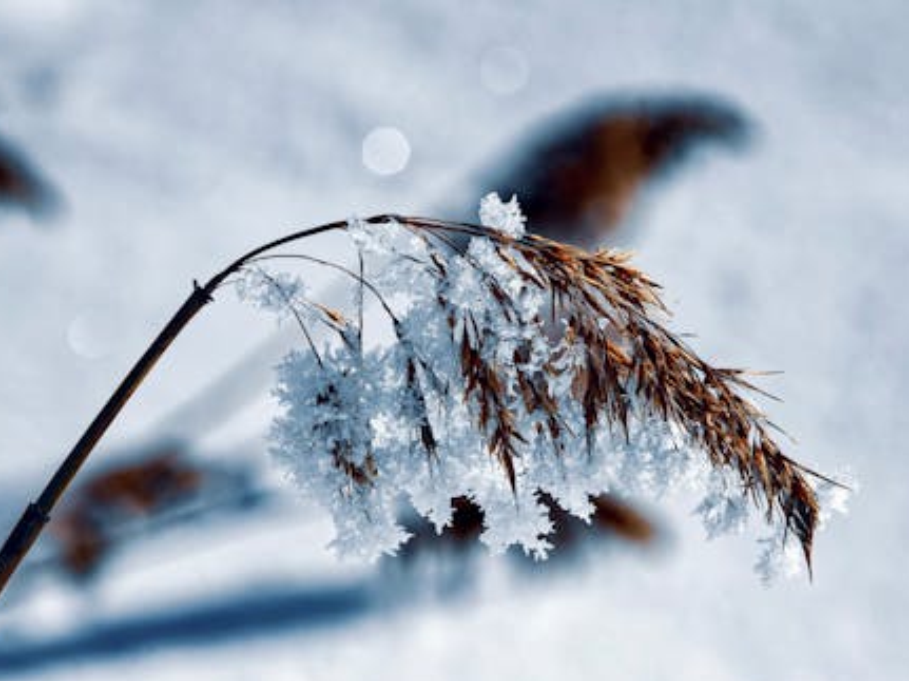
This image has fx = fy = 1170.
Set the gripper width for the brown dried foliage located at [625, 370]: how wide is it? Say it as you would aloud.
=> Seven centimetres
